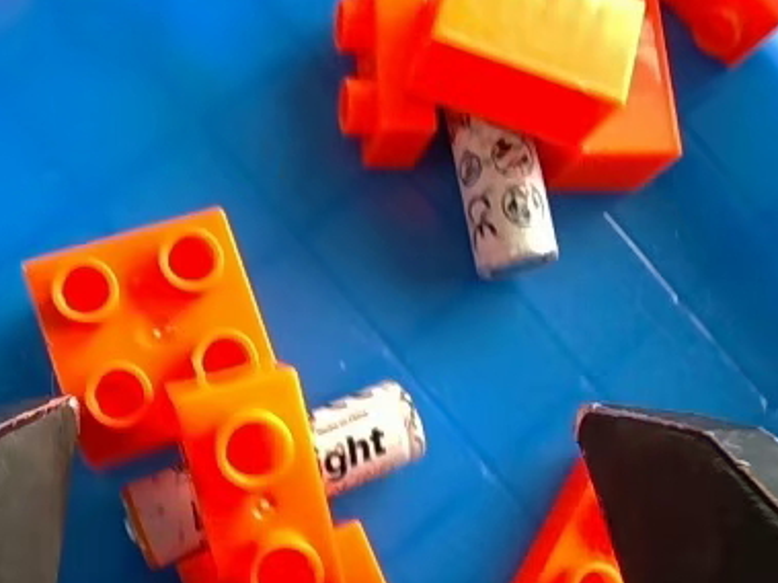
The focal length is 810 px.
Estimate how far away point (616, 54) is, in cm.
12.9
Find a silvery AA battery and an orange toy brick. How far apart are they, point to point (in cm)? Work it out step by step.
Silvery AA battery: pixel (499, 177), depth ~ 14.1 cm
Orange toy brick: pixel (148, 306), depth ~ 12.0 cm
Difference across the image ~ 6.3 cm
Depth difference = 14.1 - 12.0 = 2.1 cm
Total distance = sqrt(difference across the image**2 + depth difference**2) = sqrt(6.3**2 + 2.1**2) = 6.6 cm
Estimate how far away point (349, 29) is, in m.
0.146
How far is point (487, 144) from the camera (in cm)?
14.3
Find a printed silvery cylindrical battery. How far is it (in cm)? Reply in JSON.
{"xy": [368, 430], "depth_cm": 13.3}
